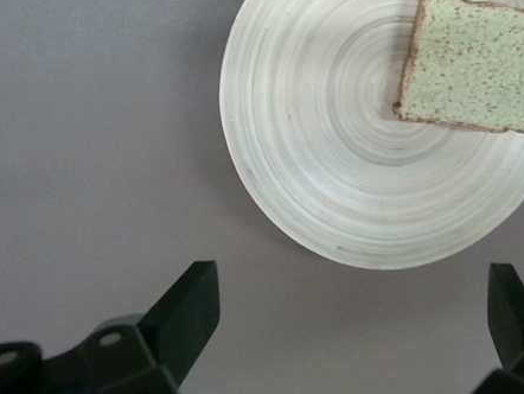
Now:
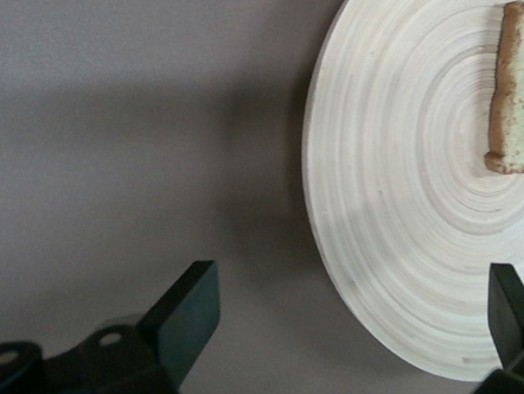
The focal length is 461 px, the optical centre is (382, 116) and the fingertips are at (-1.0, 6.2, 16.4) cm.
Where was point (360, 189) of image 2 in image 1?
[270, 111]
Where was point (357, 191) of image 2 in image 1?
[266, 112]
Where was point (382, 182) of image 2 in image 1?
[291, 109]
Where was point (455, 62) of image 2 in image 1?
[371, 27]
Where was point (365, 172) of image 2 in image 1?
[276, 99]
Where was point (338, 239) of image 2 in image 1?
[243, 141]
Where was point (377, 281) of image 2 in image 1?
[275, 178]
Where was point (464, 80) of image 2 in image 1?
[379, 42]
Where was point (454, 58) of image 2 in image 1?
[370, 24]
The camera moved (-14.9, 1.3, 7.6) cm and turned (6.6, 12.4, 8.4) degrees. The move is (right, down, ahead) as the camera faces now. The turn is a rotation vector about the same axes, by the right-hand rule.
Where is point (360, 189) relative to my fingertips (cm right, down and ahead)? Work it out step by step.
Match in image 1: (270, 111)
Lens distortion: small
Without the rotation = (270, 111) rotated by (-6.6, -12.4, -8.4) degrees = (160, 192)
Parallax in x = 160 - 360 = -200 px
Pixels from centre = 160 - 382 = -222 px
Depth = (focal length * move right - pixels from centre * move ahead) / parallax = (461 * (-14.9) - (-222) * 7.6) / (-200) = (-6868.9 - (-1687.2)) / (-200) = -5181.7 / (-200) = 25.9 cm
Right of the camera = (x - centre x) * depth / focal length = (360 - 382) * 25.9 / 461 = -1.2 cm
Down from the camera = (y - centre y) * depth / focal length = (189 - 116) * 25.9 / 461 = 4.1 cm
From the fingertips = (right, down, depth) - fingertips = (-1.2, 4.1, 25.9) - (-1.0, 6.2, 16.4) = (-0.2, -2.1, 9.5) cm
Between the fingers? no
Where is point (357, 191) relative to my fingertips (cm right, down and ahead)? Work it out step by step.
Match in image 1: (266, 112)
Lens distortion: small
Without the rotation = (266, 112) rotated by (-6.6, -12.4, -8.4) degrees = (156, 194)
Parallax in x = 156 - 357 = -201 px
Pixels from centre = 156 - 382 = -226 px
Depth = (focal length * move right - pixels from centre * move ahead) / parallax = (461 * (-14.9) - (-226) * 7.6) / (-201) = (-6868.9 - (-1717.6)) / (-201) = -5151.3 / (-201) = 25.6 cm
Right of the camera = (x - centre x) * depth / focal length = (357 - 382) * 25.6 / 461 = -1.4 cm
Down from the camera = (y - centre y) * depth / focal length = (191 - 116) * 25.6 / 461 = 4.2 cm
From the fingertips = (right, down, depth) - fingertips = (-1.4, 4.2, 25.6) - (-1.0, 6.2, 16.4) = (-0.4, -2.0, 9.2) cm
Between the fingers? no
